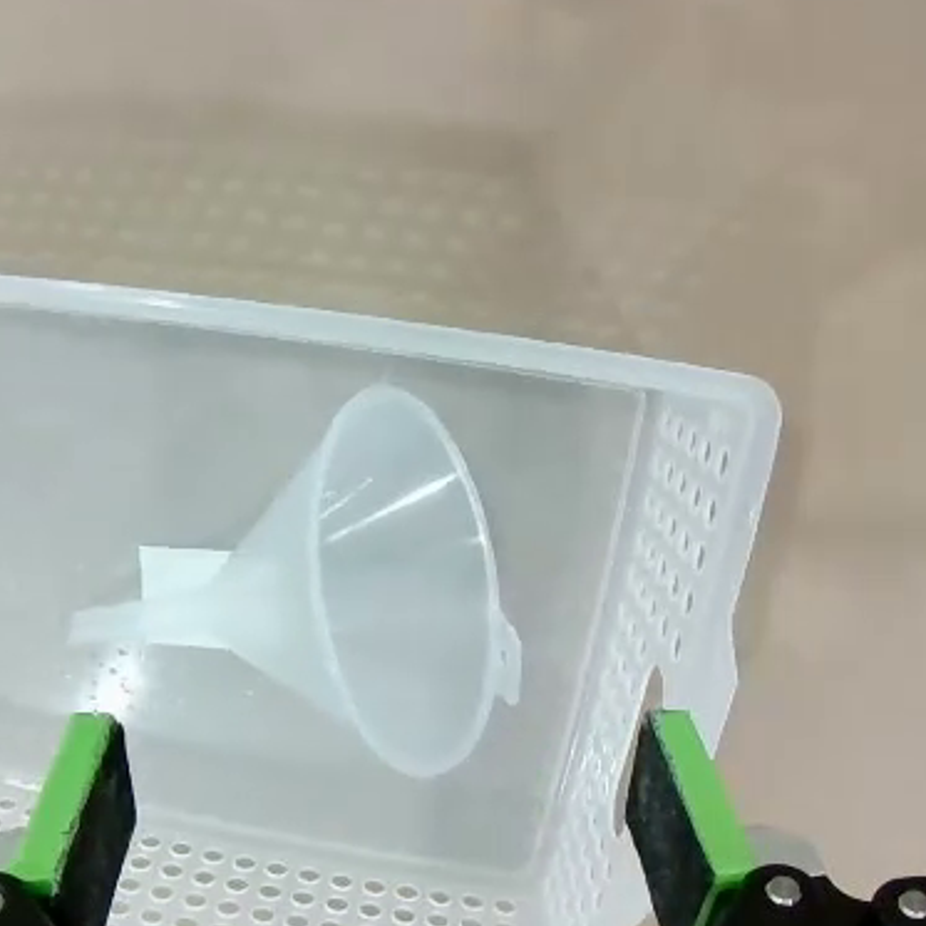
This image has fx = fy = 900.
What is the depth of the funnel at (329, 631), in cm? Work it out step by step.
Real span ~ 10.6 cm
Edge pixels: (254, 525), (433, 775)
Span in the image = sqrt((433 - 254)**2 + (775 - 525)**2) = 307 px
Distance from the camera = focal length * real span / span in the image = 900 * 10.6 / 307 = 31.1 cm
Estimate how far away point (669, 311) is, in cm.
25.2
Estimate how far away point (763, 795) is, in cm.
28.8
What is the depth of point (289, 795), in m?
0.313
